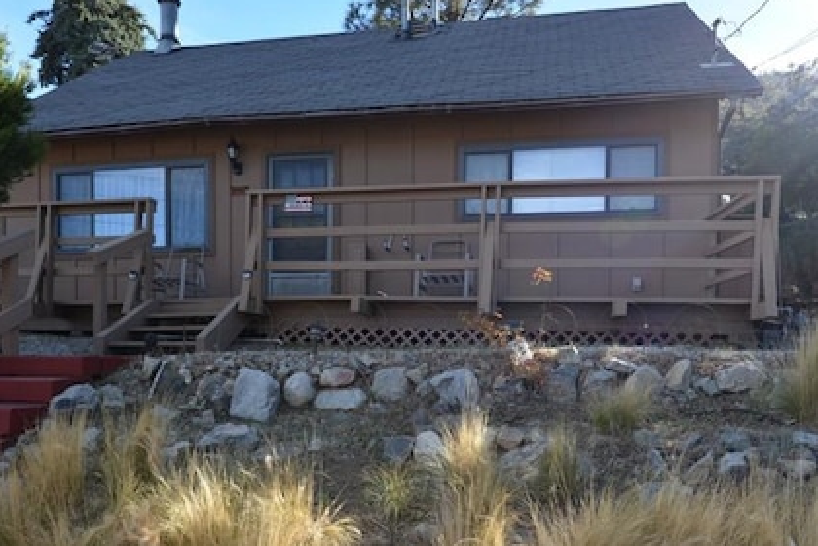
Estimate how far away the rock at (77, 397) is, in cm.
559.4
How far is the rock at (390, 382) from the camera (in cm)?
540.6
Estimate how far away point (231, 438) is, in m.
4.926
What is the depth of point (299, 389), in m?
5.475
